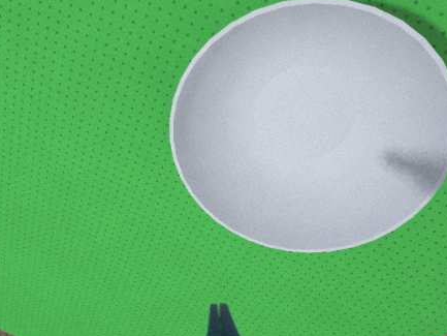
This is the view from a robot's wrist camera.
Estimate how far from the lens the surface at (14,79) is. Roughly 38.3 cm from the viewpoint.
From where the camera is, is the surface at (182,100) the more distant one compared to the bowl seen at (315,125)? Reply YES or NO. NO
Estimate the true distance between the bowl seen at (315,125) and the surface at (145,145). Roughly 16.1 cm in a straight line.
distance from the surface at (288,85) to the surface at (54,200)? Roughly 30.2 cm in a straight line.
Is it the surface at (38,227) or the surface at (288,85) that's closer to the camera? Looks like the surface at (288,85).
